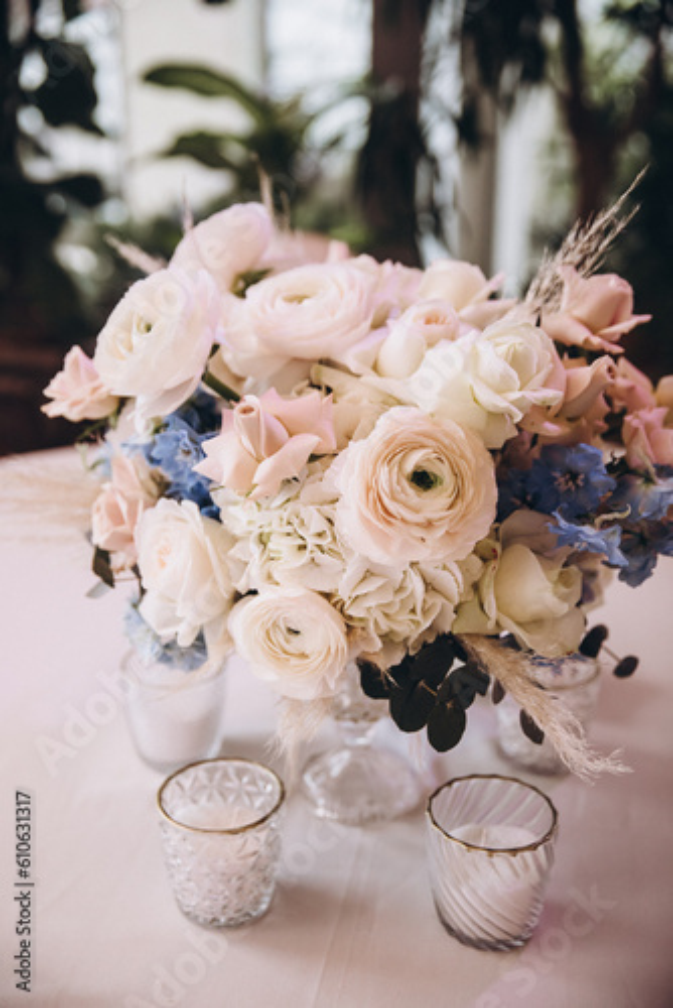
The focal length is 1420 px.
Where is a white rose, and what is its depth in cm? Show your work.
Position in the image: (184, 573)
Endpoints: (170, 500), (210, 654)
Size in pixels = √((210 - 170)² + (654 - 500)²) = 159 px
Physical size ≈ 8.2 cm
Depth = focal length · physical size / size in pixels = 1420 · 8.2 / 159 = 73.2 cm
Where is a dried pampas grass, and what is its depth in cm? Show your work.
Position in the image: (543, 706)
Endpoints: (474, 636), (605, 773)
Size in pixels = √((605 - 474)² + (773 - 636)²) = 190 px
Physical size ≈ 9.2 cm
Depth = focal length · physical size / size in pixels = 1420 · 9.2 / 190 = 68.8 cm
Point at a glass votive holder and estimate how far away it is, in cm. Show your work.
Position in the image: (490, 857)
Endpoints: (488, 777), (490, 948)
Size in pixels = √((490 - 488)² + (948 - 777)²) = 171 px
Physical size ≈ 8.6 cm
Depth = focal length · physical size / size in pixels = 1420 · 8.6 / 171 = 71.4 cm
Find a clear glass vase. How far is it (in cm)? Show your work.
Position in the image: (359, 767)
Endpoints: (349, 664), (365, 823)
Size in pixels = √((365 - 349)² + (823 - 664)²) = 160 px
Physical size ≈ 9.7 cm
Depth = focal length · physical size / size in pixels = 1420 · 9.7 / 160 = 86.1 cm
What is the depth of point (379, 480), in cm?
66.7
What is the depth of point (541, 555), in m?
0.735
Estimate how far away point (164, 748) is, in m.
0.857
